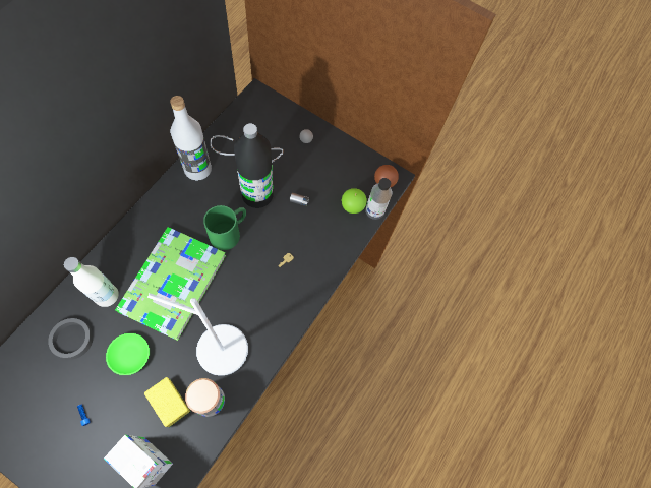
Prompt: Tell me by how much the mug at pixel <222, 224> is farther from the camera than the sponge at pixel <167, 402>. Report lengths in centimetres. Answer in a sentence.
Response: Subtracting the depth of the sponge at pixel <167, 402> from that of the mug at pixel <222, 224> gives 22 cm.

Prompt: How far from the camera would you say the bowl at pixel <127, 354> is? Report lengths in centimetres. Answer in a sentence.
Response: Along the camera's viewing axis, the bowl at pixel <127, 354> is 125 cm out.

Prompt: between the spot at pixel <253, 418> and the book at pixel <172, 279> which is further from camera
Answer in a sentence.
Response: Of the spot at pixel <253, 418> and the book at pixel <172, 279>, the one farther from the camera is the spot at pixel <253, 418>.

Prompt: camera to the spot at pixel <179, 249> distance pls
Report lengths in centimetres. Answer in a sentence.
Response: Looking through the camera, the spot at pixel <179, 249> is about 134 cm away.

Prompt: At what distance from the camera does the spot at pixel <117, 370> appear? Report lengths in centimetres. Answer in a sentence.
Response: The z-distance from the camera to the spot at pixel <117, 370> is 122 cm.

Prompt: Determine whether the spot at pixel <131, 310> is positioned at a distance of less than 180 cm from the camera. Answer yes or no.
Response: yes

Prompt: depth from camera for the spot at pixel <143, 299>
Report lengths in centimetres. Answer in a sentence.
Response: The distance from the camera to the spot at pixel <143, 299> is 129 cm.

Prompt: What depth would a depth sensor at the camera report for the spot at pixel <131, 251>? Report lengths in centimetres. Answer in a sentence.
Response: The depth at the spot at pixel <131, 251> is 136 cm.

